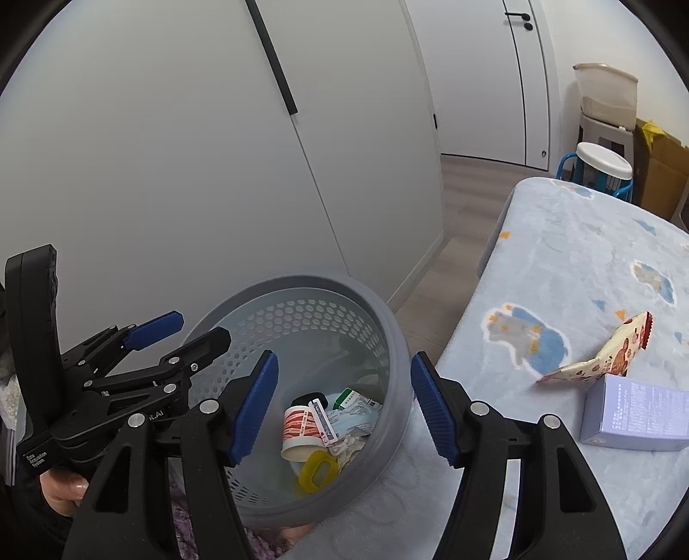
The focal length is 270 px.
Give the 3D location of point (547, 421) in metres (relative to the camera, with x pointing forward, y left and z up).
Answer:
(0.059, -0.067, -0.044)

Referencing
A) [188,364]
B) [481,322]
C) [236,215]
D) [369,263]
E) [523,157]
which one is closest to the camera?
[188,364]

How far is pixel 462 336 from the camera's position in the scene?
0.20 meters

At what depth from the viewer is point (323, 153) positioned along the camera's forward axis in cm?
44.1

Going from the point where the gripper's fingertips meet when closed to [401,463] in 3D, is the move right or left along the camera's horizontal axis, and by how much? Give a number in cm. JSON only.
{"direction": "right", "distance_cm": 3.7}

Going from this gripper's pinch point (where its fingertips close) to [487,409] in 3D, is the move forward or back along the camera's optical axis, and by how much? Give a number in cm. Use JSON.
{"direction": "back", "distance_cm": 5.8}

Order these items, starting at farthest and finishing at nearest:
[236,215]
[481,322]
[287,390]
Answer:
[287,390] > [236,215] > [481,322]

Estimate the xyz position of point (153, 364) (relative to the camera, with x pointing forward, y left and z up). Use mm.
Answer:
(319, 298, -117)

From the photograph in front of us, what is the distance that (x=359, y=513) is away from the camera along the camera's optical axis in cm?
12.9

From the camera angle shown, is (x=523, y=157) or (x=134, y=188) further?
(x=523, y=157)

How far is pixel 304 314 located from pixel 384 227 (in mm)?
401

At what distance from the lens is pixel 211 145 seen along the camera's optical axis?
294 mm

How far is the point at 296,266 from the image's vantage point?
1.597 feet

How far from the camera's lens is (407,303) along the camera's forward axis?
0.84 metres

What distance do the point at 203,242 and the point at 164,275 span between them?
74 mm

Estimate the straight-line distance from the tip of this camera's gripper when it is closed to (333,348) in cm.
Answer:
23.6

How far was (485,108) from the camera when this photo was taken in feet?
3.84

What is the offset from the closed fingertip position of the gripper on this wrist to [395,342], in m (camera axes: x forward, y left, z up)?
(0.067, -0.037, -0.005)

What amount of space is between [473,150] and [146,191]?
1.82 metres

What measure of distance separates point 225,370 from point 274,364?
0.853ft

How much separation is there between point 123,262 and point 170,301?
0.10 m

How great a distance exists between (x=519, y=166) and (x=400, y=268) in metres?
1.30

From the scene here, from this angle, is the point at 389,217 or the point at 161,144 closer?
the point at 161,144

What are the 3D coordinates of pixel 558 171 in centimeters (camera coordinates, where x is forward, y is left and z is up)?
(78.4, -93.1, 51.2)

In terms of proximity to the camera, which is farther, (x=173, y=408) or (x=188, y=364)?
(x=188, y=364)

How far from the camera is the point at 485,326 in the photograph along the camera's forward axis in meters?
0.20

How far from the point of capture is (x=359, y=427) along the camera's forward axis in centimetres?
35.4
